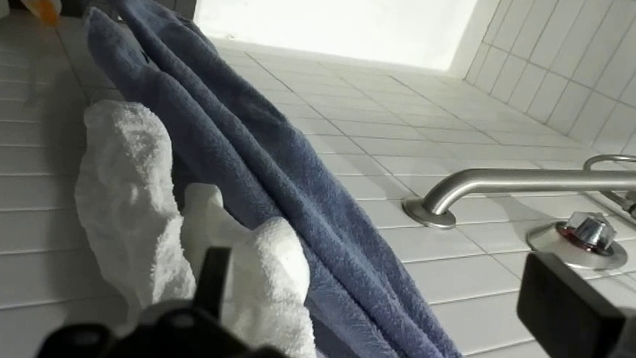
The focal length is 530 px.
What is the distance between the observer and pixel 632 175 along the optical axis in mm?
921

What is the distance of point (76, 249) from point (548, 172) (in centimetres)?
68.1

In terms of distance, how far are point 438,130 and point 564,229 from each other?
0.375 meters

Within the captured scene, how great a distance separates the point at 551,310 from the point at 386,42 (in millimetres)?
1423

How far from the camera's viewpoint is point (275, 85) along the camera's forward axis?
105.8cm

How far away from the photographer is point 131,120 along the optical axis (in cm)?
38.3

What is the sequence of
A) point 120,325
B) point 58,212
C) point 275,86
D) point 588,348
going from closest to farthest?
point 588,348 → point 120,325 → point 58,212 → point 275,86

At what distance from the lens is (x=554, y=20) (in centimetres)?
144.3

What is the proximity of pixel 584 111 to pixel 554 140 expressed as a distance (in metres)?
0.121

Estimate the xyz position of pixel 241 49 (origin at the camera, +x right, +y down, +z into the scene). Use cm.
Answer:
(-18.0, -30.1, 124.1)

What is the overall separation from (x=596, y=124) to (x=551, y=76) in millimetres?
184

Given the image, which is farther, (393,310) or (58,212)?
(58,212)

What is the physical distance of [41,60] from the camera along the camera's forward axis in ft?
2.792

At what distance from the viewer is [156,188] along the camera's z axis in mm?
340

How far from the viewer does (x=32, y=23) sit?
3.257 ft

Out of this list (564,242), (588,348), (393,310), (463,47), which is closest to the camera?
(588,348)

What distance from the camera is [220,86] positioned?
620 millimetres

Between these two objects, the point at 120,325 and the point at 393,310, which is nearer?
the point at 393,310

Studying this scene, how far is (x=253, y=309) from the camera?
12.15 inches

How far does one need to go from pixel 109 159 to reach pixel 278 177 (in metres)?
0.138

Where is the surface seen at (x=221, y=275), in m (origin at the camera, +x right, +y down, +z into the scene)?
(-0.025, 0.025, 0.134)

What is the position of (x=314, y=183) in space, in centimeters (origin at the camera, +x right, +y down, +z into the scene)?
(-0.4, 0.5, 48.4)
